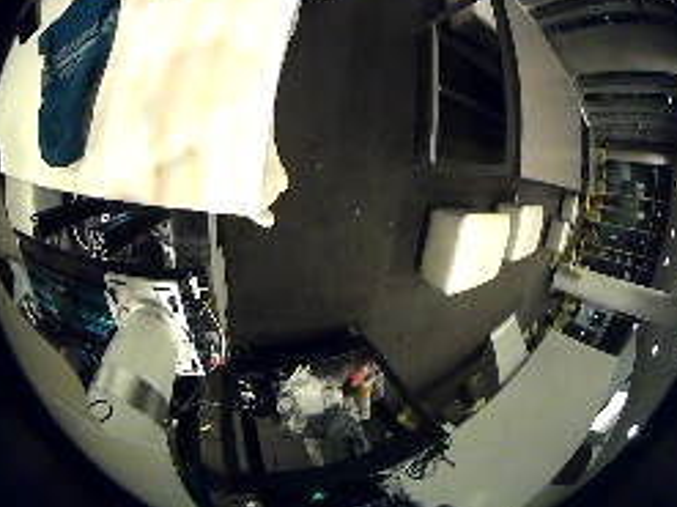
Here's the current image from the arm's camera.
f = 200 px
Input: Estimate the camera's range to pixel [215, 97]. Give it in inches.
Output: 8.3 inches
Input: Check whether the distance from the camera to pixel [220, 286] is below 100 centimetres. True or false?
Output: true
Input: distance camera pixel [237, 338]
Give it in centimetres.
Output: 107.6 centimetres
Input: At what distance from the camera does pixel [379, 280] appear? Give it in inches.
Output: 49.6 inches
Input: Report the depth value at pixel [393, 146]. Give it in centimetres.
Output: 98.0 centimetres
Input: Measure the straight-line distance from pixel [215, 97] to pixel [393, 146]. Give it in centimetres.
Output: 97.3 centimetres
